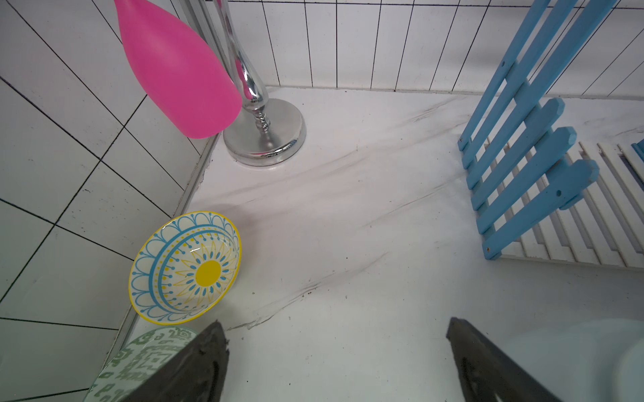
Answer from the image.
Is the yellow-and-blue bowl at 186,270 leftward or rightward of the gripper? Left.
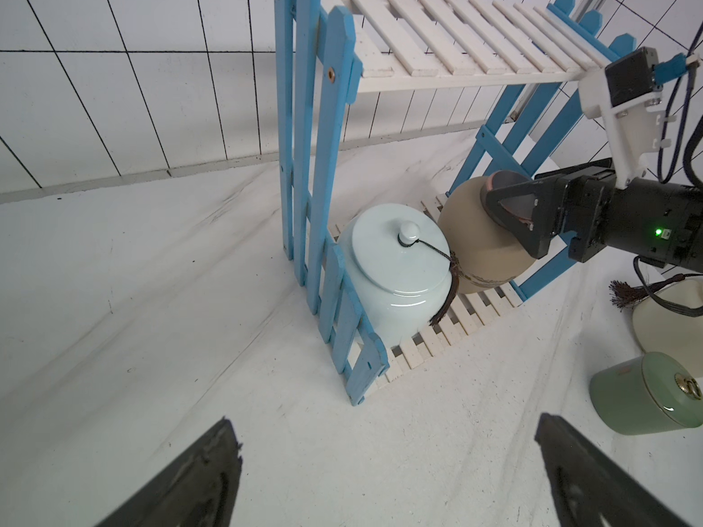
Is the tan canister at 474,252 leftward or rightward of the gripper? Right.
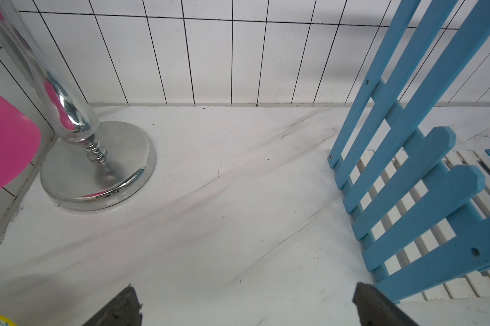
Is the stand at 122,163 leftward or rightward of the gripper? Left.
